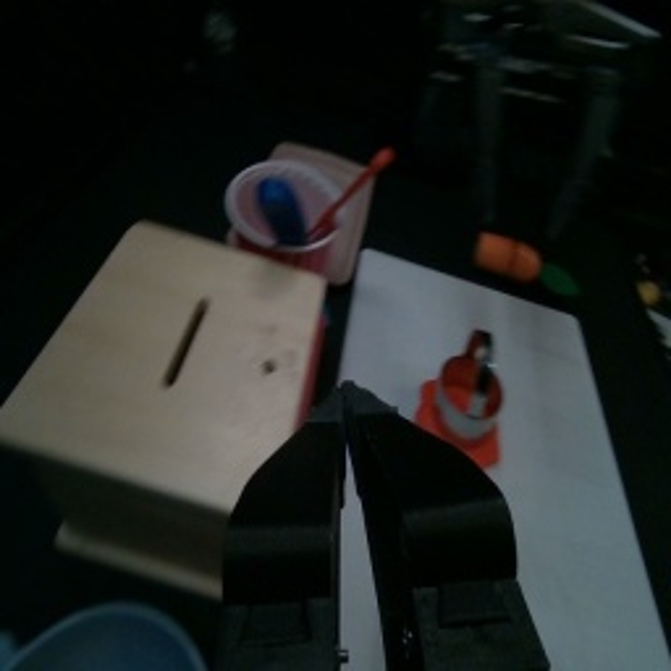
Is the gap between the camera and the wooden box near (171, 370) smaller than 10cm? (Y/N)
N
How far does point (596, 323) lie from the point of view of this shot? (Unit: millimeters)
around 494mm
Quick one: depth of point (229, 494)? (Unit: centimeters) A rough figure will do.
around 20cm
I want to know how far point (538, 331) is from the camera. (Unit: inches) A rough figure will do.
around 18in
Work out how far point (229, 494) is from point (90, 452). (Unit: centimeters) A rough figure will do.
around 7cm
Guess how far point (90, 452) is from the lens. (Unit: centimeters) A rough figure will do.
around 20cm
